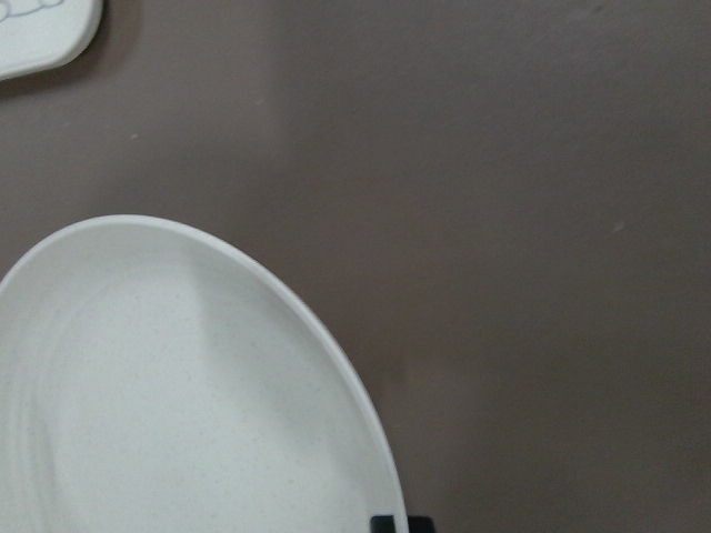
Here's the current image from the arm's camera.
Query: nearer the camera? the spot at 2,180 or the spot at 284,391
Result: The spot at 284,391, by the look of it.
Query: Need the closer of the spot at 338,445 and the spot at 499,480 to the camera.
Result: The spot at 338,445, by the look of it.
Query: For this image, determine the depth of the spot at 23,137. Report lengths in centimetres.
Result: 28.1 centimeters, roughly.
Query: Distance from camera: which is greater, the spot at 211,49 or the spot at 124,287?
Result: The spot at 211,49 lies farther out.
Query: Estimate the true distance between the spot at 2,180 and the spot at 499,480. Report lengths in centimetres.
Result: Roughly 30.2 centimeters.
